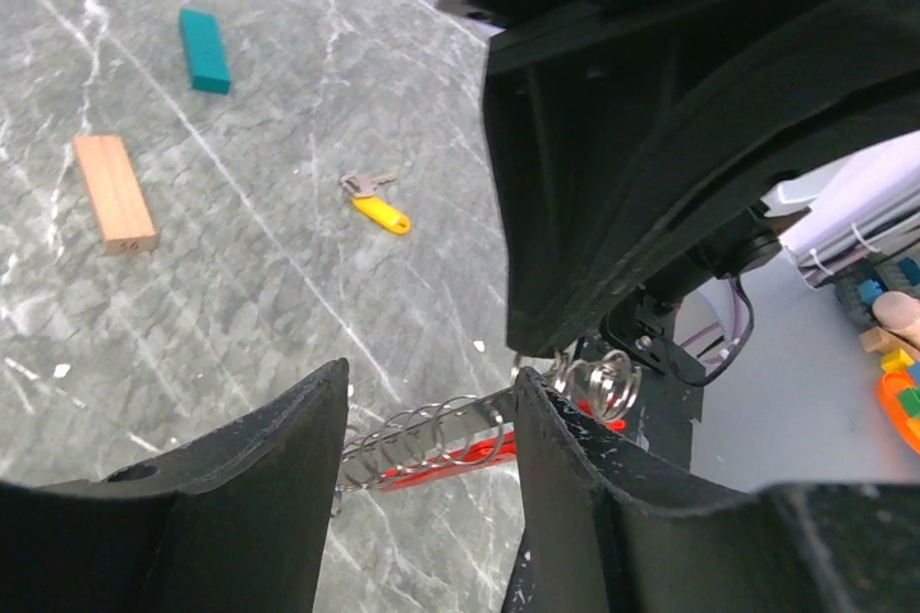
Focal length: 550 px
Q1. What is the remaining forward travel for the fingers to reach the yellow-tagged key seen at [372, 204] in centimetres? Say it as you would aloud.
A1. Twenty-four centimetres

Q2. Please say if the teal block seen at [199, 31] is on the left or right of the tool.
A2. Left

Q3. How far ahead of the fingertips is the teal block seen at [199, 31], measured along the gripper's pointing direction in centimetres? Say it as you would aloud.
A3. Thirty-four centimetres

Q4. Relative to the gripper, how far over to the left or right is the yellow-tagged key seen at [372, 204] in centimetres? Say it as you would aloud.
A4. Left by six centimetres

